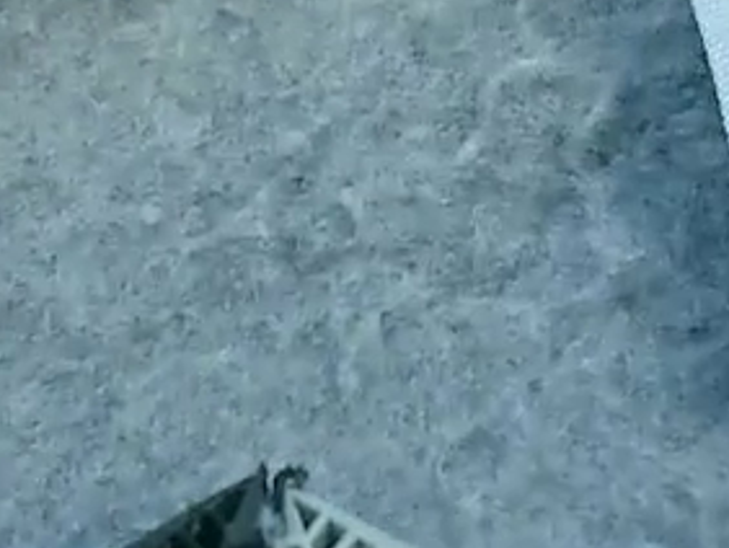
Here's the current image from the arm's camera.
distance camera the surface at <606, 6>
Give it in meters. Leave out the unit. 0.215
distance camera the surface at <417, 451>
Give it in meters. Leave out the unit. 0.176
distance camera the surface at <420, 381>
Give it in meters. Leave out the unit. 0.182
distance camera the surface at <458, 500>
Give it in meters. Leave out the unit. 0.171
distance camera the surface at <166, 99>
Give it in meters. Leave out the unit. 0.217
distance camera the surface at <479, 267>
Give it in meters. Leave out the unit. 0.191
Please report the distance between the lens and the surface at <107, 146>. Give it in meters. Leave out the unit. 0.214
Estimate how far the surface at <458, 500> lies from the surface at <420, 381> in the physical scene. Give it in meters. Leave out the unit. 0.020
